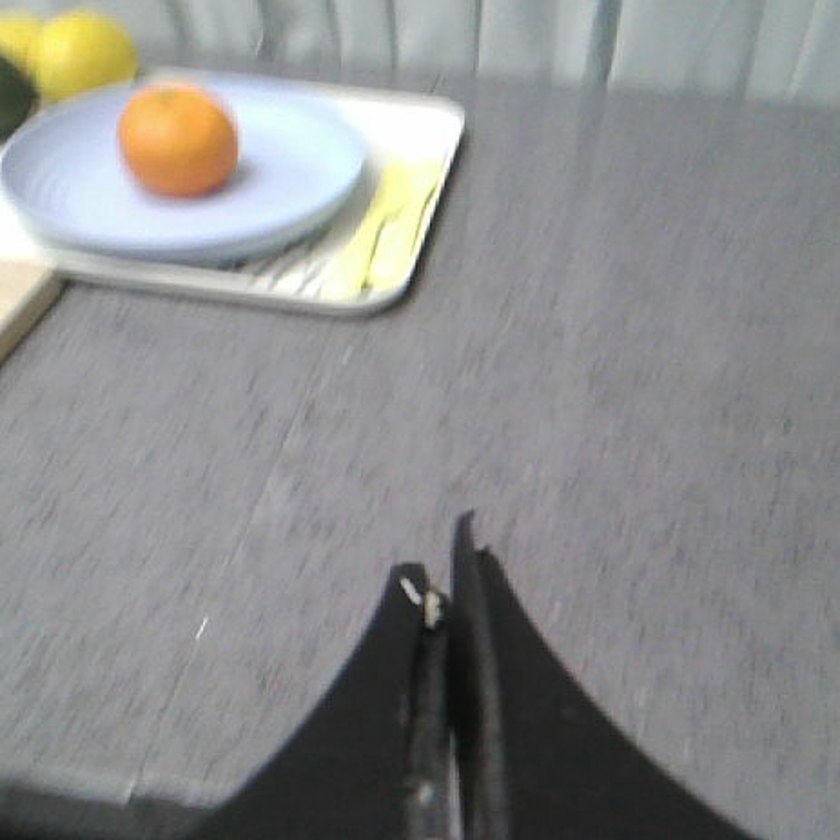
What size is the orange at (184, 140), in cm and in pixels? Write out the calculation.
Actual span ~ 7.1 cm
Edge pixels: (118, 140), (238, 140)
Span in the image = 238 - 118 = 120 px
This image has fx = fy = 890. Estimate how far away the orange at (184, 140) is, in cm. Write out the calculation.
Distance = focal length * actual span / span in the image = 890 * 7.1 / 120 = 52.7 cm
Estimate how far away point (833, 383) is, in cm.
45.9
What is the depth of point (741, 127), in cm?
69.5
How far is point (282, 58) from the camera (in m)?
0.782
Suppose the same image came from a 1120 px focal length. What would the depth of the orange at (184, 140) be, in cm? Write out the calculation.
Distance = focal length * actual span / span in the image = 1120 * 7.1 / 120 = 66.3 cm
